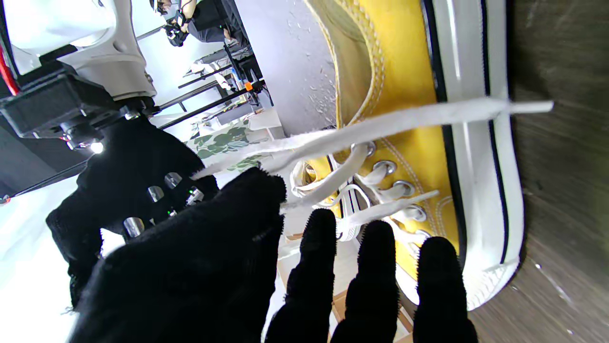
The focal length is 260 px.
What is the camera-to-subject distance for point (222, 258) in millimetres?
71

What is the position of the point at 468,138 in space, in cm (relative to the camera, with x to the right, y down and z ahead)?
(6.9, -1.9, 10.3)

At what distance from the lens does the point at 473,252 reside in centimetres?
12.8

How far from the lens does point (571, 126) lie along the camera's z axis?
9.4 centimetres

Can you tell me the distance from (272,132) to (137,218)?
0.737 m

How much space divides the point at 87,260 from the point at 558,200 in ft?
0.791

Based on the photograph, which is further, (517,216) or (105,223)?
(105,223)

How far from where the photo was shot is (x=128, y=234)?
0.161 meters

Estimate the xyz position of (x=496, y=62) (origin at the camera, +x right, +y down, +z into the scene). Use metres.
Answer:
(0.073, -0.044, 0.093)

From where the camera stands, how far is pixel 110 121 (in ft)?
0.559

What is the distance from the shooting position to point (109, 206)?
6.57 inches

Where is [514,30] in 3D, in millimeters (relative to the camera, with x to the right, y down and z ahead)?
(82, -58, 96)

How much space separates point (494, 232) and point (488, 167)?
0.034m

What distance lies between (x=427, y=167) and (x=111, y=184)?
18.9 centimetres

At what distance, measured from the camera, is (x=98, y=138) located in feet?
0.536

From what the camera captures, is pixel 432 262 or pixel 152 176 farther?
pixel 152 176

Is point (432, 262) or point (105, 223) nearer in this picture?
point (432, 262)

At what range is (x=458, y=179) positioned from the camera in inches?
4.45

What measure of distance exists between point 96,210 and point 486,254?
8.83 inches

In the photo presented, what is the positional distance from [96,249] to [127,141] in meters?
0.072

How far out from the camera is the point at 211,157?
2.871ft
